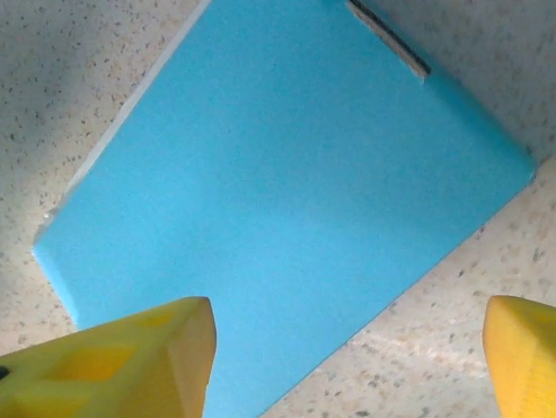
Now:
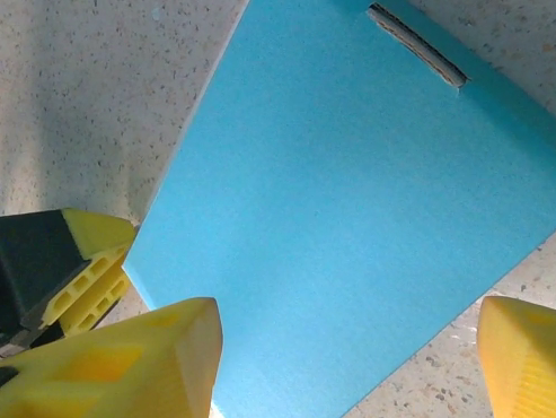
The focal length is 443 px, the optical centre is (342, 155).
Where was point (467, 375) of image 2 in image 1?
[401, 360]
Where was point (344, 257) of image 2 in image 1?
[299, 233]
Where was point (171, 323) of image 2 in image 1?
on the gripper
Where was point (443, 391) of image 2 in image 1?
[377, 377]
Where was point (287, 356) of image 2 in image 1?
[223, 339]
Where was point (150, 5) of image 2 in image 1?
out of view
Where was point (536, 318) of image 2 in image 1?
on the gripper
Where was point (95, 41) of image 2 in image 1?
[29, 4]
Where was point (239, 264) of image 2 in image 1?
[181, 242]
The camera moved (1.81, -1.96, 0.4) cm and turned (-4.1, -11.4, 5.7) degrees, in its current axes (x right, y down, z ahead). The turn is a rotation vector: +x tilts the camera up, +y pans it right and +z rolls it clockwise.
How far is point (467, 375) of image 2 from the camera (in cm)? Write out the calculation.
Match in image 1: (401, 360)
Lens distortion: small
Corrected for the turn = (401, 360) rotated by (4.1, 11.4, -5.7) degrees = (510, 321)
Shift in y = 321 - 375 = -54 px
Pixels from centre = 321 - 155 = 166 px
Depth = (focal length * move down - pixels from centre * move ahead) / shift = (443 * (-1.96) - 166 * 0.4) / (-54) = (-868.28 - 66.4) / (-54) = -934.68 / (-54) = 17.3 cm
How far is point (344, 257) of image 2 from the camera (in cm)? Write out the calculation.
Match in image 1: (299, 233)
Lens distortion: small
Corrected for the turn = (299, 233) rotated by (4.1, 11.4, -5.7) degrees = (394, 200)
Shift in y = 200 - 257 = -57 px
Pixels from centre = 200 - 155 = 45 px
Depth = (focal length * move down - pixels from centre * move ahead) / shift = (443 * (-1.96) - 45 * 0.4) / (-57) = (-868.28 - 18) / (-57) = -886.28 / (-57) = 15.5 cm
